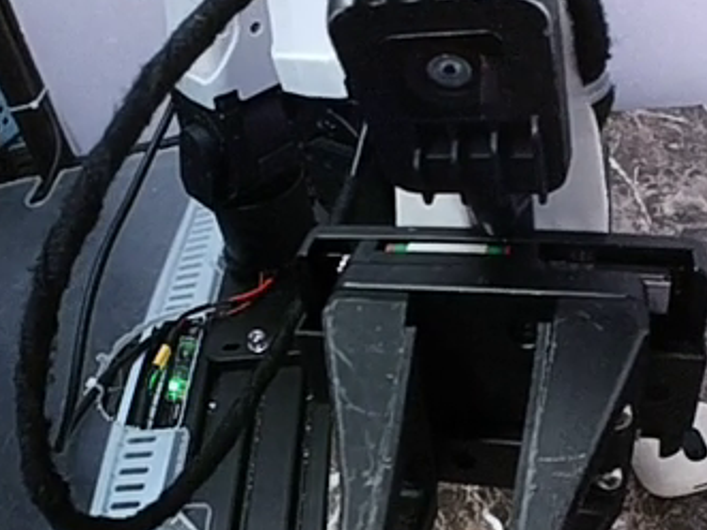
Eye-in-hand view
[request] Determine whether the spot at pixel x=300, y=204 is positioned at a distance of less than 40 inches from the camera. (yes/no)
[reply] yes
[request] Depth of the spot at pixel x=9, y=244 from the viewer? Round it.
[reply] 23 inches
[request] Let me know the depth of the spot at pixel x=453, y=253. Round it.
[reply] 7 inches
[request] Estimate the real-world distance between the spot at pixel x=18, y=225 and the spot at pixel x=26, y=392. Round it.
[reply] 21 inches
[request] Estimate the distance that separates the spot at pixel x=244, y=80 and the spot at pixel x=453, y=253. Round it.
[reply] 9 inches
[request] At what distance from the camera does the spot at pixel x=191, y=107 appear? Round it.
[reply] 15 inches
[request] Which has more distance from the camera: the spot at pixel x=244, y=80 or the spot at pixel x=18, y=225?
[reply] the spot at pixel x=18, y=225
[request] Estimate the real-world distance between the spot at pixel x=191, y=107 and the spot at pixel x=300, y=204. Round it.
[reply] 4 inches
